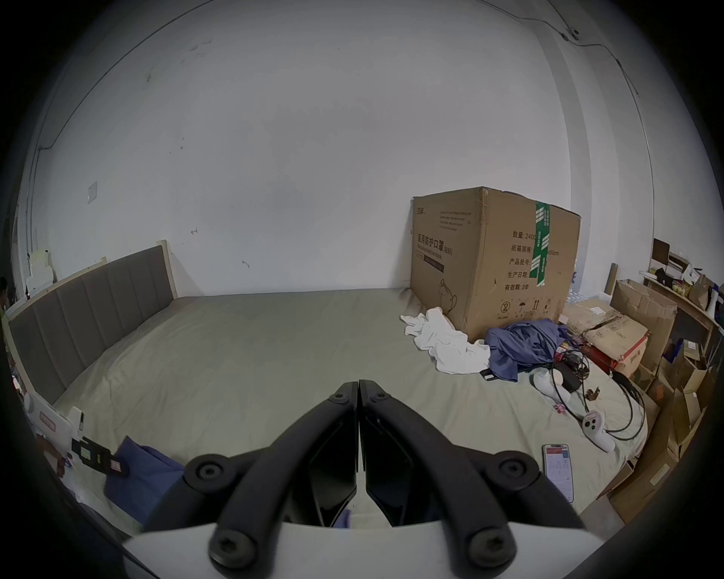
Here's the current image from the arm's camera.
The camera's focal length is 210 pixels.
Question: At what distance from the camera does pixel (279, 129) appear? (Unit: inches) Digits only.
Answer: 33.5

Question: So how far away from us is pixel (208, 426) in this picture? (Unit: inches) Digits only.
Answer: 13.0

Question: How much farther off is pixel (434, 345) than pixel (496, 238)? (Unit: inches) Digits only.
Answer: 3.8

